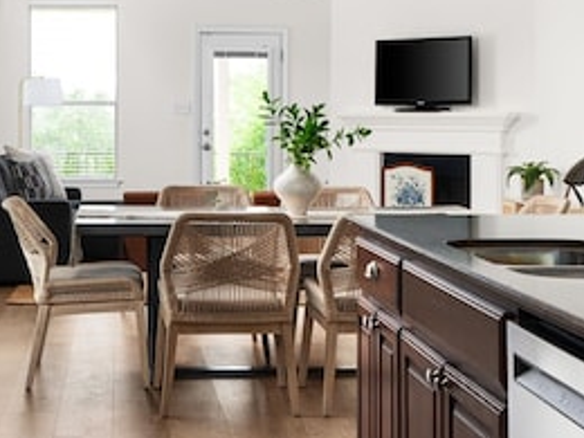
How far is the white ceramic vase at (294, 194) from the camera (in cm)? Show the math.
Endpoints: (313, 172), (281, 208)
Actual span ~ 22.7 cm
Span in the image = sqrt((313 - 281)**2 + (208 - 172)**2) = 48 px
Focal length ~ 1290 px
Distance from the camera = focal length * actual span / span in the image = 1290 * 22.7 / 48 = 610.1 cm
